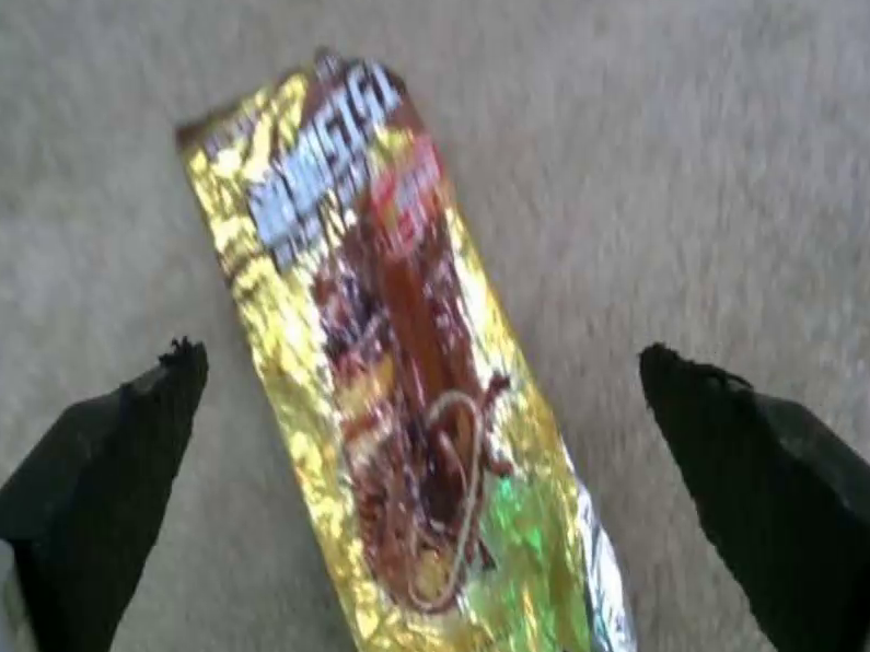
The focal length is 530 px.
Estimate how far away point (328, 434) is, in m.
0.154
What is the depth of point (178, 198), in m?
0.175
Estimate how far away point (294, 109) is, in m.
0.172
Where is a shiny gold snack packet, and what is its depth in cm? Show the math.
Location: (471, 560)
Endpoints: (287, 444), (522, 355)
Span in pixels = sqrt((522 - 287)^2 + (444 - 355)^2) = 251 px
Real span ≈ 6.9 cm
Distance from the camera = focal length * real span / span in pixels = 530 * 6.9 / 251 = 14.6 cm
